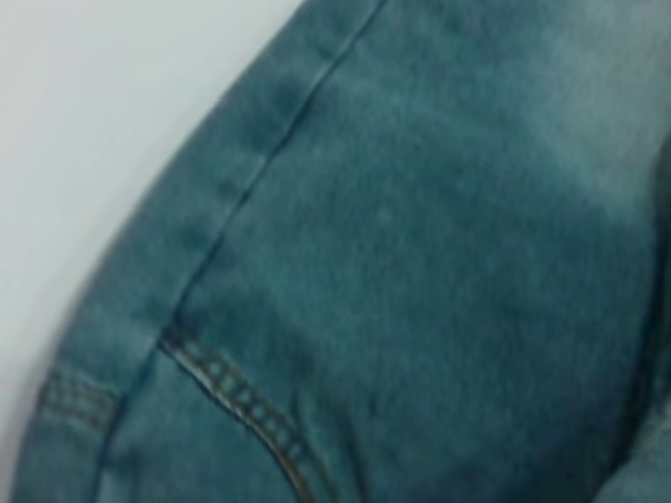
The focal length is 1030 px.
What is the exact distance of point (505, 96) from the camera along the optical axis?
35.9cm

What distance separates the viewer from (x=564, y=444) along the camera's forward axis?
0.311 metres

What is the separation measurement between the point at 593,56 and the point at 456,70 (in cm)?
5.2

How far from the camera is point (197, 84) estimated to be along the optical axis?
346 mm

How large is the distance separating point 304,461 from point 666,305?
127 millimetres

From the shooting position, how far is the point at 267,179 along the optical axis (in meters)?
0.329

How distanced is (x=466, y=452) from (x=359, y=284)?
0.060m

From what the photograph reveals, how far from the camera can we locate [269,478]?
0.291m

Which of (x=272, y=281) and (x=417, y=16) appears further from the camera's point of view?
(x=417, y=16)

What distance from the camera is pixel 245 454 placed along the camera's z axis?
0.959 ft

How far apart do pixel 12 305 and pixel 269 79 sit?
4.31 inches

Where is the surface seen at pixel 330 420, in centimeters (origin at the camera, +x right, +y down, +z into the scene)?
(-0.1, 4.9, 29.9)

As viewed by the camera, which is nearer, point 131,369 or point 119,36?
point 131,369

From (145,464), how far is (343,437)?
0.188 feet

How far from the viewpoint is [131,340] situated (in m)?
0.296

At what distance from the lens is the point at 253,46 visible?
0.357m

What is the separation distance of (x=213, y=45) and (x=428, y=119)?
3.05 inches

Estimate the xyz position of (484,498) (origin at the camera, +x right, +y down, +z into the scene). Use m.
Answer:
(0.043, 0.071, 0.299)

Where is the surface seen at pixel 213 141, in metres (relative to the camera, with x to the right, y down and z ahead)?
(-0.039, -0.035, 0.329)

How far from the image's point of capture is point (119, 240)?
31.5 cm

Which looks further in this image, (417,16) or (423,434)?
(417,16)
